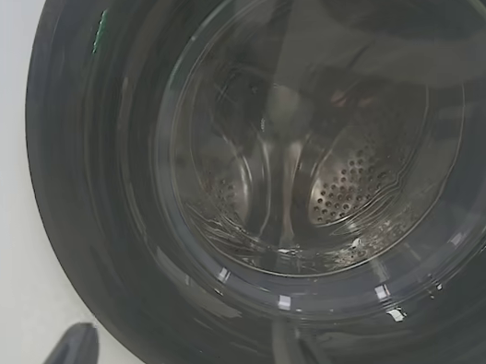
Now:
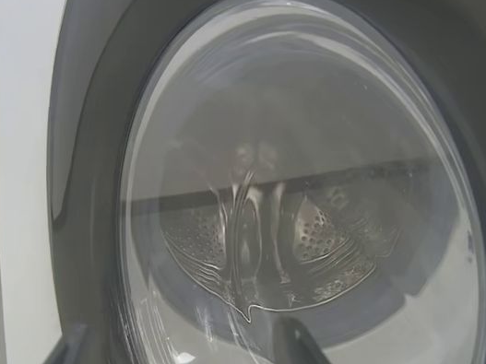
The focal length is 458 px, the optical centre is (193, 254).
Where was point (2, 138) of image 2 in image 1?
out of view
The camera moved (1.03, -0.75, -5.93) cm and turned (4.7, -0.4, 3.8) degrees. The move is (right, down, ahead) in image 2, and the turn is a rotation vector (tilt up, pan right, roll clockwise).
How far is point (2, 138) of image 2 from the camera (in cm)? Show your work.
Match in image 1: out of view, so can't triangulate
Depth ≈ 40.8 cm
